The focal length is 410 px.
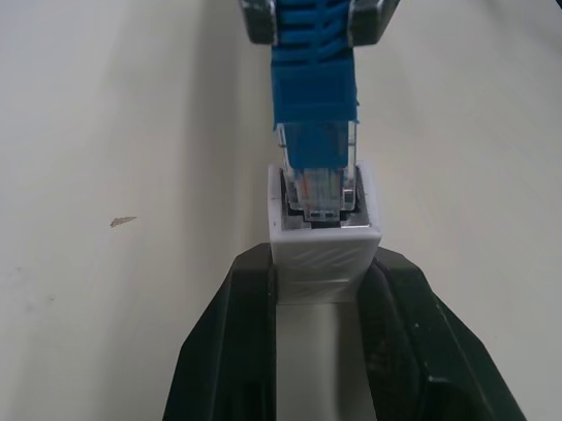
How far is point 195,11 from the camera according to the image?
0.585ft

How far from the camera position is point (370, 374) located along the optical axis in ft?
0.263

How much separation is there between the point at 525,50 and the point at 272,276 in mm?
158

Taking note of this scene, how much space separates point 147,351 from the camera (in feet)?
0.313

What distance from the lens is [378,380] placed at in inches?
2.94

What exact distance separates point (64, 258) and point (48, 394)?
35 millimetres

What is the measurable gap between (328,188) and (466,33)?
14.3 centimetres

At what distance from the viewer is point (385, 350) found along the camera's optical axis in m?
0.071

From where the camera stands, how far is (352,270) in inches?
3.33

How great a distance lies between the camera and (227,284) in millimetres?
75

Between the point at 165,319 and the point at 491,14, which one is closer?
the point at 165,319

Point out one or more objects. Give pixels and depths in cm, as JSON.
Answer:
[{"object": "white coupler", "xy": [324, 233], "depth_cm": 7.5}]

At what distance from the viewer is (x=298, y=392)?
88 mm

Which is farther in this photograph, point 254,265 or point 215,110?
point 215,110

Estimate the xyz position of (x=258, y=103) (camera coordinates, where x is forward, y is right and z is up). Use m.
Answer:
(0.146, -0.008, 0.038)

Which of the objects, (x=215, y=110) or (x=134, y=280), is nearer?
(x=134, y=280)

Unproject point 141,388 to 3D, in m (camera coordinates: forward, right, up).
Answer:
(0.091, -0.032, -0.041)

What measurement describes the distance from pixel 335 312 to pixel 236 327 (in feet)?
0.127
